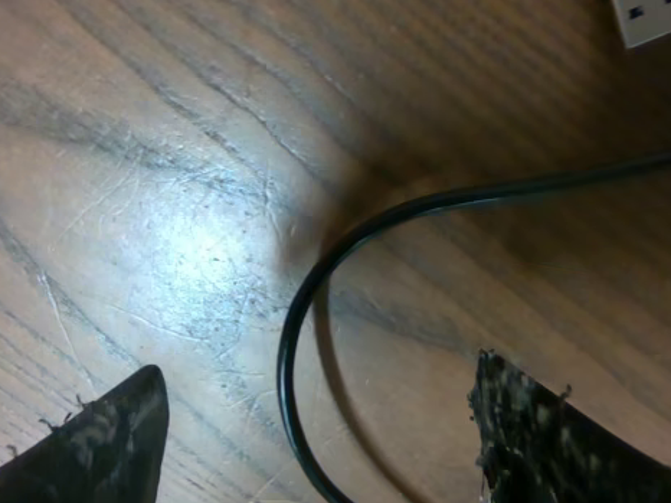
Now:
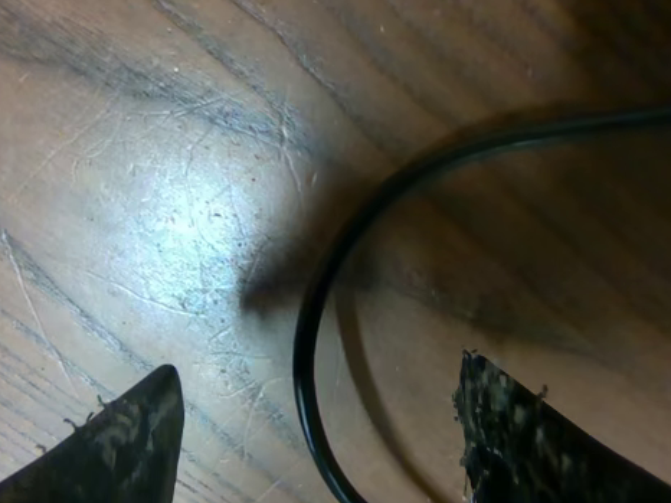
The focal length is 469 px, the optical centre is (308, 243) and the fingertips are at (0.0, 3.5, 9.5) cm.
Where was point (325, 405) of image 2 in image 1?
[308, 413]
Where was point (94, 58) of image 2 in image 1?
[116, 138]
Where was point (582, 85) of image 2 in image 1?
[502, 159]
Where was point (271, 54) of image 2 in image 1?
[255, 134]
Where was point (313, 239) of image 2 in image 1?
[293, 278]
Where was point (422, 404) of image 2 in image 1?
[389, 411]
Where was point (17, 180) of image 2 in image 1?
[55, 233]
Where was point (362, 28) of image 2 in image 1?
[326, 114]
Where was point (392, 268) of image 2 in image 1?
[357, 299]
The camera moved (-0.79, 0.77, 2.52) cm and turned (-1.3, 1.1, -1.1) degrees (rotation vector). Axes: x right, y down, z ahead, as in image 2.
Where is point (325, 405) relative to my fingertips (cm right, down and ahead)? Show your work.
Same point in image 1: (308, 413)
Lens distortion: small
Corrected for the turn = (308, 413) rotated by (1.3, -1.1, 1.1) degrees = (296, 401)
Parallax in x = 296 - 325 = -29 px
Pixels from centre = 296 - 308 = -12 px
Depth = (focal length · move right - pixels from centre · move ahead) / parallax = (469 · (-0.79) - (-12) · 2.52) / (-29) = (-370.51 - (-30.24)) / (-29) = -340.27 / (-29) = 11.7 cm
Right of the camera = (x - centre x) · depth / focal length = (325 - 308) · 11.7 / 469 = 0.4 cm
Down from the camera = (y - centre y) · depth / focal length = (405 - 243) · 11.7 / 469 = 4.0 cm
Offset = (right, down, depth) - fingertips = (0.4, 4.0, 11.7) - (0.0, 3.5, 9.5) = (0.4, 0.5, 2.2) cm
Between the fingers? no
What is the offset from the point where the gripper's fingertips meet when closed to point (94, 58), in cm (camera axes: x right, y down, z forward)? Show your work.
Same point in image 1: (116, 138)
Lens distortion: small
Corrected for the turn = (116, 138) rotated by (1.3, -1.1, 1.1) degrees = (107, 122)
Parallax in y = 122 - 58 = 64 px
Pixels from centre = 122 - 243 = -121 px
Depth = (focal length · move down - pixels from centre · move ahead) / parallax = (469 · 0.77 - (-121) · 2.52) / 64 = (361.13 - (-304.92)) / 64 = 666.05 / 64 = 10.4 cm
Right of the camera = (x - centre x) · depth / focal length = (94 - 308) · 10.4 / 469 = -4.7 cm
Down from the camera = (y - centre y) · depth / focal length = (58 - 243) · 10.4 / 469 = -4.1 cm
Offset = (right, down, depth) - fingertips = (-4.7, -4.1, 10.4) - (0.0, 3.5, 9.5) = (-4.7, -7.6, 0.9) cm
Between the fingers? no
